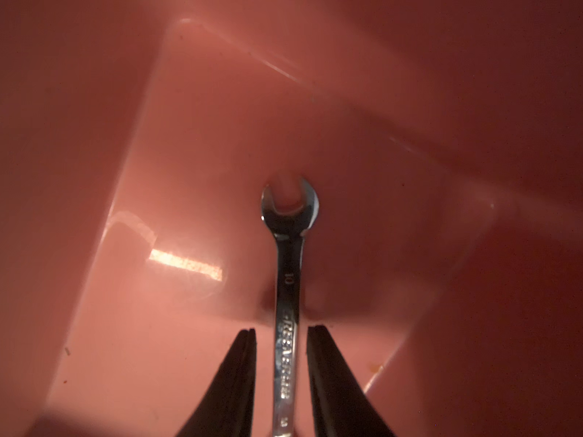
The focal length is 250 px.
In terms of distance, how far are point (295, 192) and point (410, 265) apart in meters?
0.056

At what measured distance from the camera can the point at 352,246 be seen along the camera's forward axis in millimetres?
102

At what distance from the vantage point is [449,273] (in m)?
0.108

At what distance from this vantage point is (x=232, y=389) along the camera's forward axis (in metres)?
0.064

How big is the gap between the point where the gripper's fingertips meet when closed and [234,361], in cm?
2.9

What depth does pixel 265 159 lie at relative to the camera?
3.56 inches

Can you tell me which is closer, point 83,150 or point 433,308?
point 83,150

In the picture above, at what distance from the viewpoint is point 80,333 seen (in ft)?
0.333

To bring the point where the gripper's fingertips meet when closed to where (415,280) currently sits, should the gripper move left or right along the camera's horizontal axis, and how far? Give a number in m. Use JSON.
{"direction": "right", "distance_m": 0.054}

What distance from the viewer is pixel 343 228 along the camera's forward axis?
0.328 feet

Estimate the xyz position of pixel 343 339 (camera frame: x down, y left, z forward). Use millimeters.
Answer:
(51, -23, 113)

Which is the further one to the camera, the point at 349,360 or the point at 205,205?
the point at 349,360

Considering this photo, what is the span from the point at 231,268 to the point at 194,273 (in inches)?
0.61

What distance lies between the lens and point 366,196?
97 mm

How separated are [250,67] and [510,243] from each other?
0.112 m

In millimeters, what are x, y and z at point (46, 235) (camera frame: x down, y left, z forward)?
(5, 81, 75)

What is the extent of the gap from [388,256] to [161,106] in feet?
0.331

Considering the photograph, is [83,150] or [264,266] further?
[264,266]

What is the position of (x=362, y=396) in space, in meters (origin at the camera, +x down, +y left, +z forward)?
(0.043, -0.018, 0.065)

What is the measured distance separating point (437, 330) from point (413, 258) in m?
0.030

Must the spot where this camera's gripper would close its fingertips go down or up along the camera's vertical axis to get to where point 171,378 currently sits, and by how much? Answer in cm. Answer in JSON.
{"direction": "down", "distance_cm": 2.1}

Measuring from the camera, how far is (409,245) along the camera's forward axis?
103mm

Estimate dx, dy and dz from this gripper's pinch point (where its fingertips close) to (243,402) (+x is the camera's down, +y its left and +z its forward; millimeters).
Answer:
(0, 12, -25)

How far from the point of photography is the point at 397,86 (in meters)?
0.087

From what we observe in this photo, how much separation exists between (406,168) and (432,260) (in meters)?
0.038
